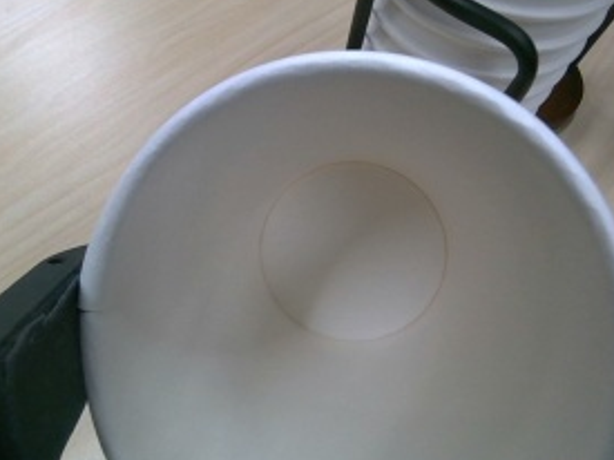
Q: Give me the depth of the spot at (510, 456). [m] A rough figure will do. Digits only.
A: 0.07
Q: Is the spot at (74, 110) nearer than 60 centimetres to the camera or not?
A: yes
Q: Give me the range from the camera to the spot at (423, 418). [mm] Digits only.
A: 82
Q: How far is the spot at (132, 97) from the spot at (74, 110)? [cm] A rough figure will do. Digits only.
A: 3
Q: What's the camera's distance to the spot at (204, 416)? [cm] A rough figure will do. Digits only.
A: 8
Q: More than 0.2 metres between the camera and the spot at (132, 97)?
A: yes
